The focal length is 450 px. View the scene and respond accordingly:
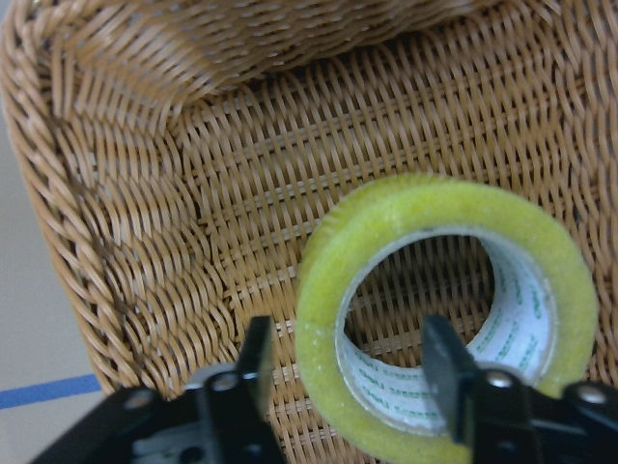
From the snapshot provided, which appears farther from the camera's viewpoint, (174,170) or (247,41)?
(174,170)

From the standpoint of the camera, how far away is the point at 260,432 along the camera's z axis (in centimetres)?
9.0

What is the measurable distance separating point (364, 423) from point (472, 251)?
0.104m

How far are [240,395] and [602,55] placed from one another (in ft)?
0.684

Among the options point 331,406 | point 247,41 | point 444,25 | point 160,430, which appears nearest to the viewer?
point 160,430

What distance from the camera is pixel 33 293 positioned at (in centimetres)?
21.8

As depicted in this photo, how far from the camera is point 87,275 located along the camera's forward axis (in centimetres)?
17.0

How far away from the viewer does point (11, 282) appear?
21.7 centimetres

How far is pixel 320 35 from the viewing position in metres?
0.195

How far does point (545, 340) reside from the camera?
17.1 cm

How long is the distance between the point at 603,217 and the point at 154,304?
21.0 centimetres

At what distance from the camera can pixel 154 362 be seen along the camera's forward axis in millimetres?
187

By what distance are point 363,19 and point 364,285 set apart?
0.122m

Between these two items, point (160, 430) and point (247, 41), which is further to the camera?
point (247, 41)

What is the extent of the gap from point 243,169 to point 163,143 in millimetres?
38

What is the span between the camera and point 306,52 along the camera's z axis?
0.202m

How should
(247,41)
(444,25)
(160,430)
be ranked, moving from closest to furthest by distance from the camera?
(160,430)
(247,41)
(444,25)

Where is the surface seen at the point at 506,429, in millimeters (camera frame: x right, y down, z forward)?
(39, 39, 90)

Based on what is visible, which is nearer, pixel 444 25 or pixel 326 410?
pixel 326 410

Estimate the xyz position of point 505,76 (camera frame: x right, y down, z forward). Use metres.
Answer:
(0.091, -0.074, 0.210)

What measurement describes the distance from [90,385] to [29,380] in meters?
0.031

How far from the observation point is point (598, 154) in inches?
8.23

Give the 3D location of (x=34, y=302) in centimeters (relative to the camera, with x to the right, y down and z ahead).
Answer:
(-13.6, 3.3, 21.9)
